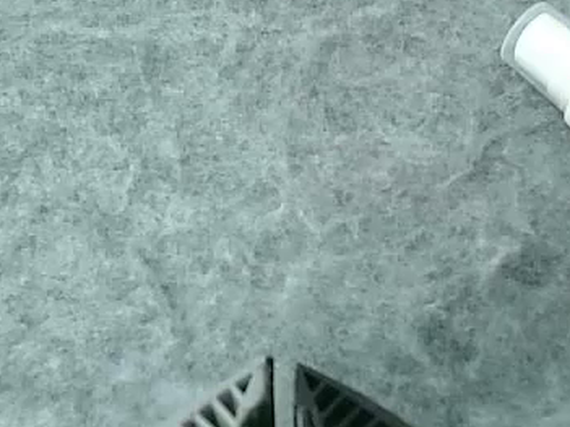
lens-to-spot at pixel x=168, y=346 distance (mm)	177
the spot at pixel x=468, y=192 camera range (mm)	183
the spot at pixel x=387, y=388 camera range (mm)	165
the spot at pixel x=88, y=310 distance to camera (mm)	184
